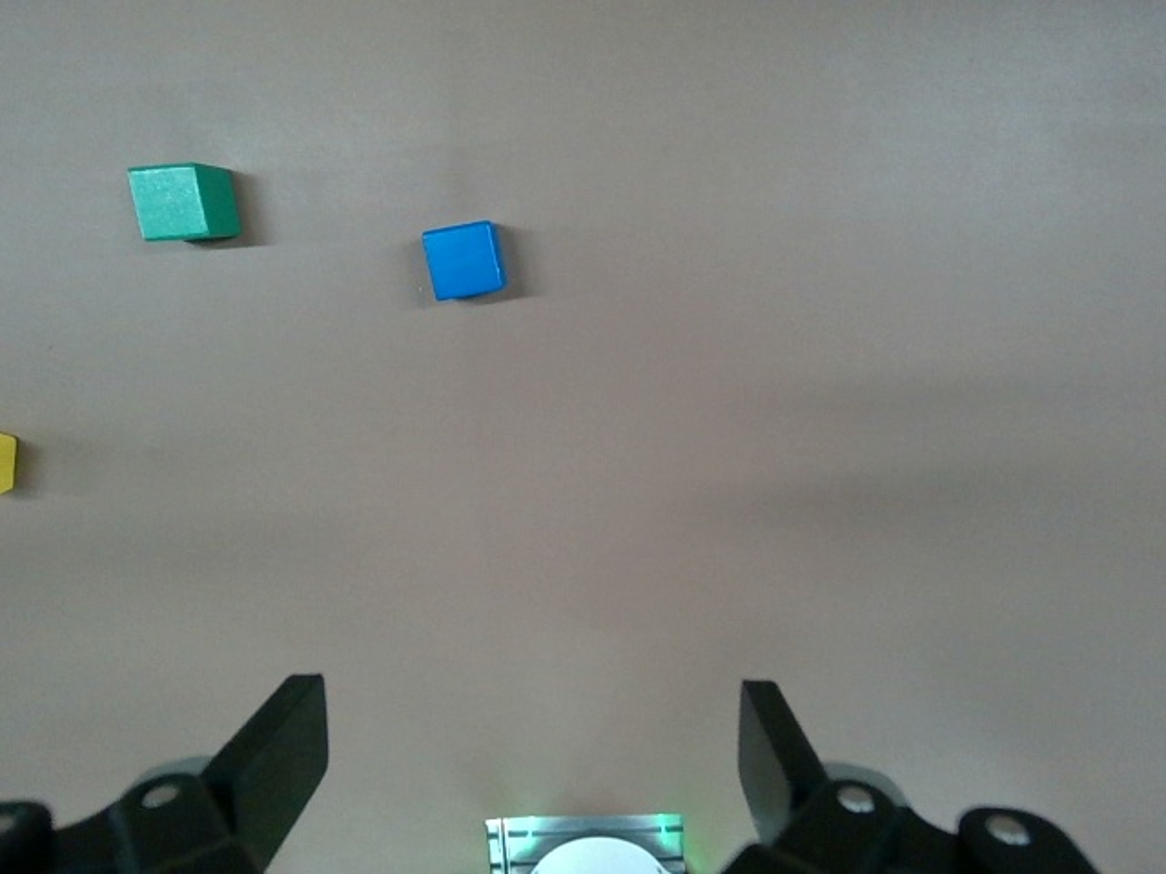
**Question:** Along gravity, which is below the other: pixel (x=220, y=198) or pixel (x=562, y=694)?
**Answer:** pixel (x=562, y=694)

